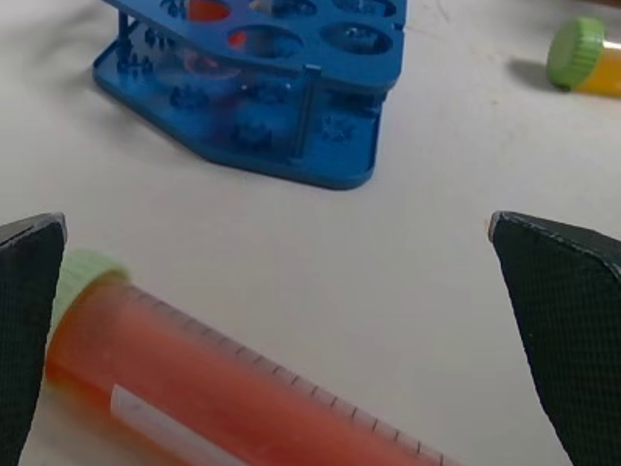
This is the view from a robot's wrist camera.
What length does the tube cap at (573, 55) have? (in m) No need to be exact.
It's 0.04 meters long.
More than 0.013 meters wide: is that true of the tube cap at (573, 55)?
Yes.
